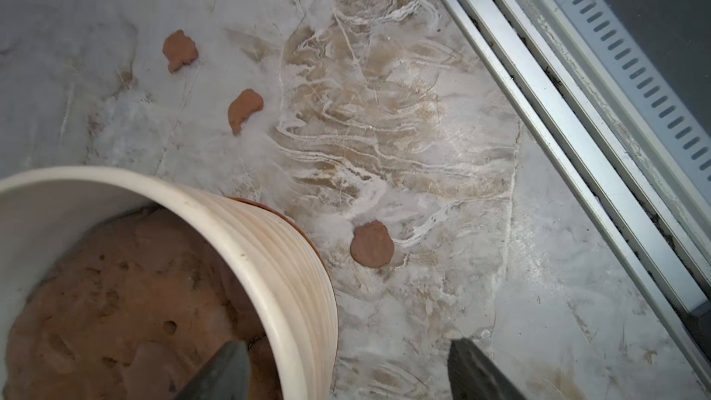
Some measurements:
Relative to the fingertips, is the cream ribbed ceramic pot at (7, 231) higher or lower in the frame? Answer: In the frame, the cream ribbed ceramic pot at (7, 231) appears higher than the fingertips.
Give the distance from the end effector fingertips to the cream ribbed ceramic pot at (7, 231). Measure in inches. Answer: 6.9 inches away.
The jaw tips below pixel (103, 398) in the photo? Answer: No.
